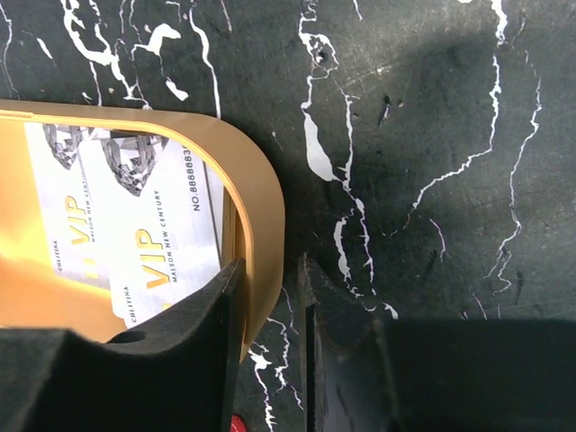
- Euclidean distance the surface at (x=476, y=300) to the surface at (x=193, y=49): 0.15 meters.
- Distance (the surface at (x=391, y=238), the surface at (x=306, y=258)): 0.04 meters.
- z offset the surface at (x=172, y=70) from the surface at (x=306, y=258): 0.02 meters.
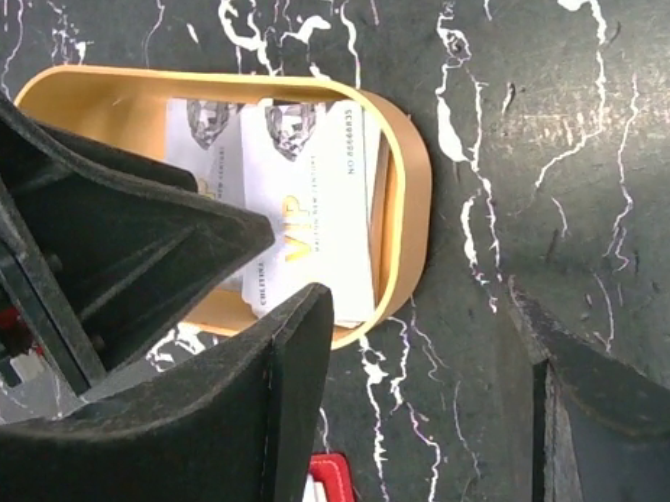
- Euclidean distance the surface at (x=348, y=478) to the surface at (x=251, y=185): 0.14 meters.
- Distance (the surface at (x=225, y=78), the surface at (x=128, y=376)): 0.18 meters.
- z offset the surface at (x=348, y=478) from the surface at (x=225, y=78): 0.05 meters.
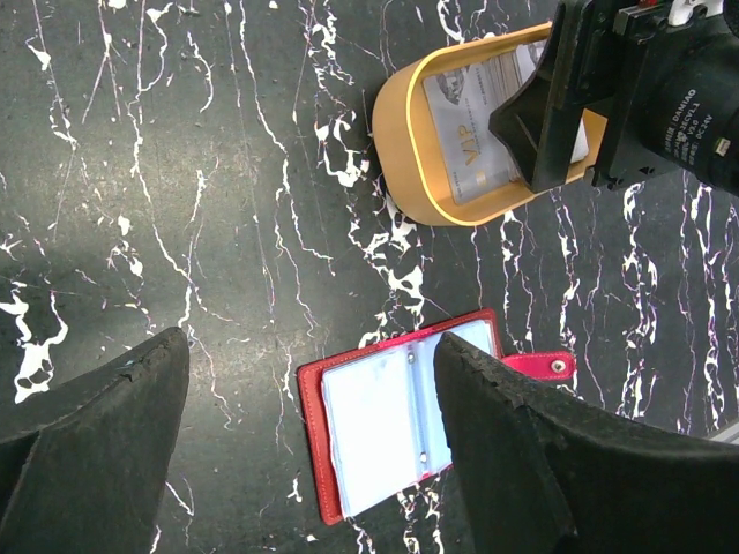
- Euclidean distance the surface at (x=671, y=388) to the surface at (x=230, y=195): 0.48 meters.
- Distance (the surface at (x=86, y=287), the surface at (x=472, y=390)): 0.20 meters.
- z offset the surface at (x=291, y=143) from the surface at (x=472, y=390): 0.17 meters.
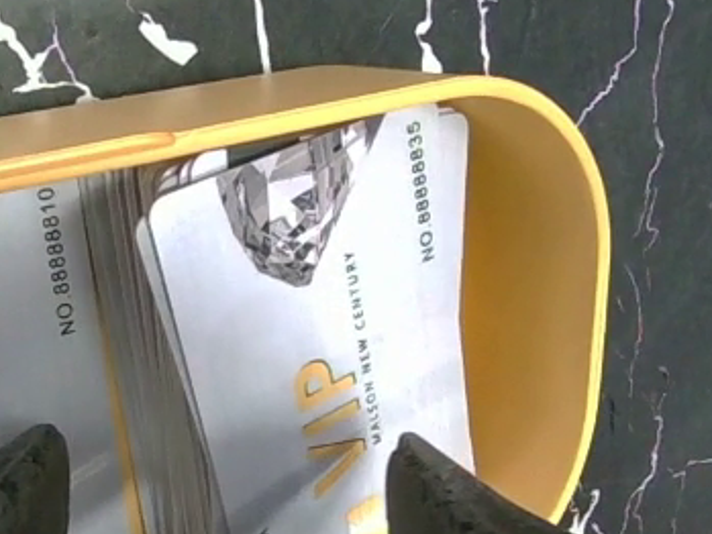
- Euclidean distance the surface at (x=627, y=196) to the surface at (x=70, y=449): 0.15 meters.
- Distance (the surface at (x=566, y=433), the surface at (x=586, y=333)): 0.02 meters.
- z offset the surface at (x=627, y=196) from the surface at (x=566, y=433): 0.06 meters.
